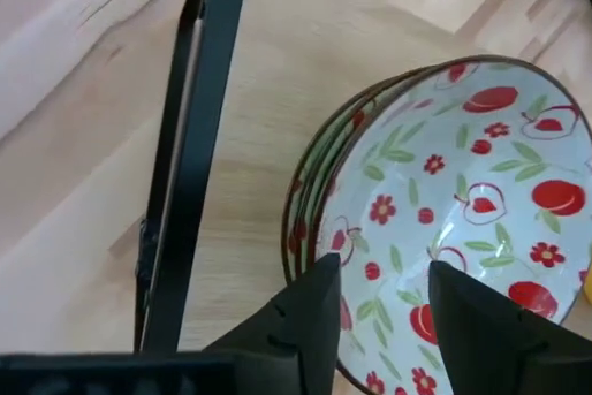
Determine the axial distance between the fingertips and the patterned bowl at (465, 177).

66 mm.

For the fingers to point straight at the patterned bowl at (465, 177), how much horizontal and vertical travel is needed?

41 mm to the right, 12 mm up.

